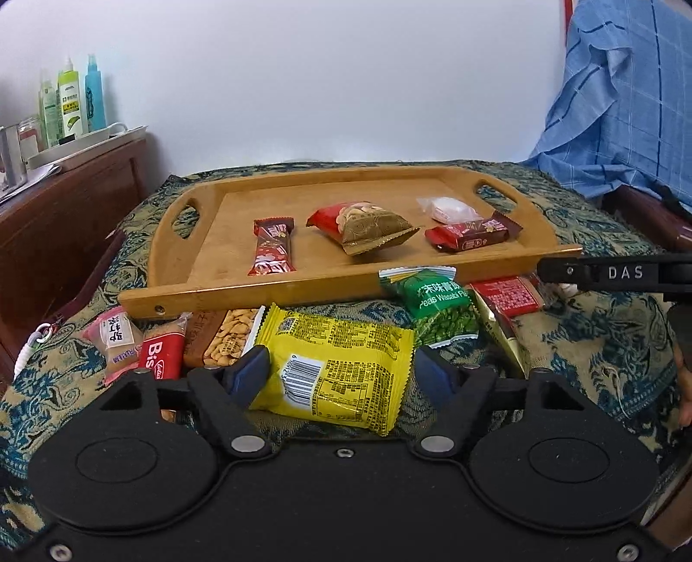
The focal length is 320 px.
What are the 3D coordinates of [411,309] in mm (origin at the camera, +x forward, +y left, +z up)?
(210, -45, -22)

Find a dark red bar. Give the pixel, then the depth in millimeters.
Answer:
[273,253], 248 millimeters

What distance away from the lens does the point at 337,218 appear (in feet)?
0.848

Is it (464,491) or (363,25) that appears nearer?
(464,491)

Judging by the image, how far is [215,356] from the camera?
0.565 feet

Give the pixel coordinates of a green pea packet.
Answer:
(441, 302)

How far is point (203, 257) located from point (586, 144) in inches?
36.38

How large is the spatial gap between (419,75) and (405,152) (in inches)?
7.68

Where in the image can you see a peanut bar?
[225,337]

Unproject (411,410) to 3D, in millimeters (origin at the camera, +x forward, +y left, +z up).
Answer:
(160, -36, -72)

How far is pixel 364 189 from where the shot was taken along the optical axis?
0.413 m

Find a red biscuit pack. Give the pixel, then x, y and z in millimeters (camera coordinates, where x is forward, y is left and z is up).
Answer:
[158, 355], at (161, 106, -46)

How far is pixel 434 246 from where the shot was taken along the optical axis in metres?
0.289

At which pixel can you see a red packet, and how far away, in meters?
(510, 294), 0.229 meters

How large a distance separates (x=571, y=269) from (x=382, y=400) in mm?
137

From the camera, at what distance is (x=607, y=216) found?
42.4 centimetres

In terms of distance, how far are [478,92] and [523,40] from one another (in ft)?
0.726

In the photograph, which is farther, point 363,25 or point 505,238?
point 363,25

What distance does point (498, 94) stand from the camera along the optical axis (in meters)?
0.660

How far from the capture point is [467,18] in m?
0.542

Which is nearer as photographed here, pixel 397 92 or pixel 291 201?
pixel 291 201

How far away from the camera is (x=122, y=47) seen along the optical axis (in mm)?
464

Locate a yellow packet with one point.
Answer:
(346, 342)
